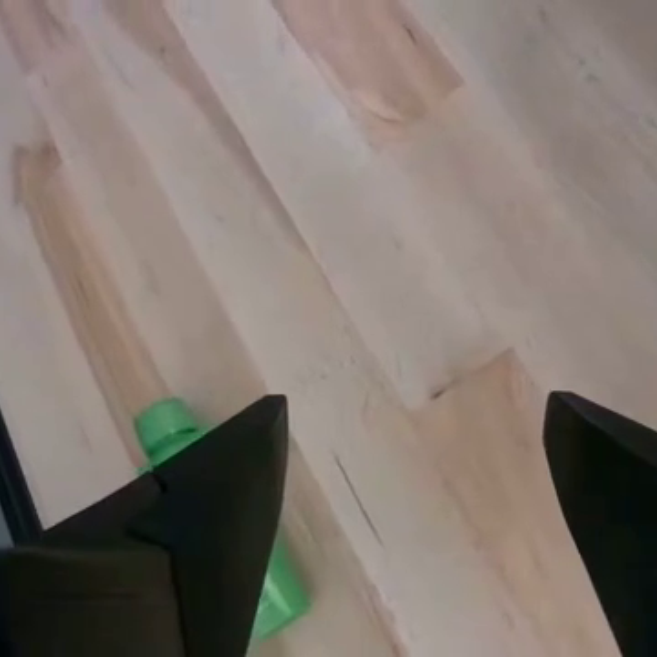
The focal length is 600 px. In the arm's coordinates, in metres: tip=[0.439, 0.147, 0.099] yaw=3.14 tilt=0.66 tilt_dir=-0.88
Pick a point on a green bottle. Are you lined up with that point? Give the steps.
Green bottle: pixel (170, 429)
Where the gripper would land, going straight down: (539, 416)
Gap right in the picture ≈ -0.135 m
Gap up in the picture ≈ -0.006 m
Picture right, in the arm's axes = (cos(yaw), sin(yaw)) = (cos(3.14), sin(3.14)) = (-1.000, 0.002)
Picture up, in the arm's axes = (-sin(yaw), cos(yaw)) = (-0.002, -1.000)
Move = gap right × picture right + gap up × picture up = -0.135 × (-1.000, 0.002) + (-0.006) × (-0.002, -1.000) = (0.135, 0.006) m
Target = tip + move = (0.439, 0.147) + (0.135, 0.006) = (0.574, 0.153) m
Distance to move = √(0.135² + 0.006²) = 0.135 m
Lined up (within 0.02 m)? 0.135 ≥ 0.02, so no
